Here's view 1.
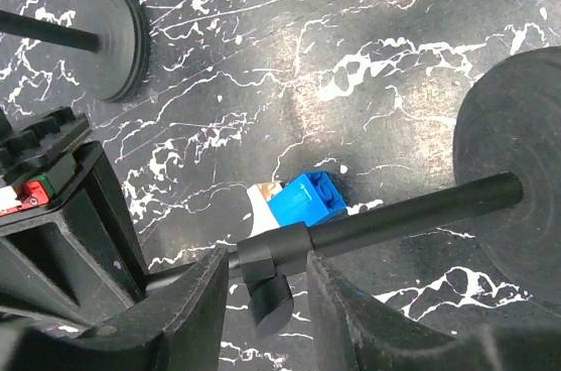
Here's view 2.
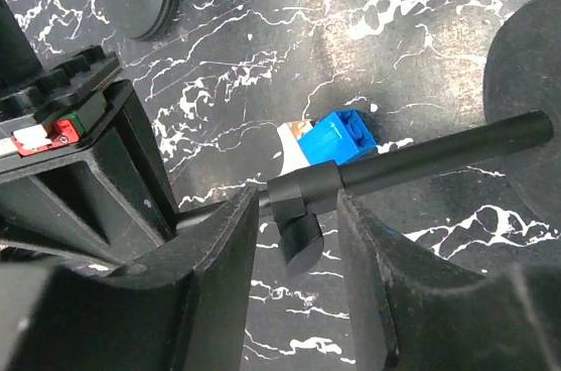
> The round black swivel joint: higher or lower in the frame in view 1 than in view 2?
Lower.
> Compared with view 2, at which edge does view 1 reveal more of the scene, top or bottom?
Top.
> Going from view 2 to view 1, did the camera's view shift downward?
No.
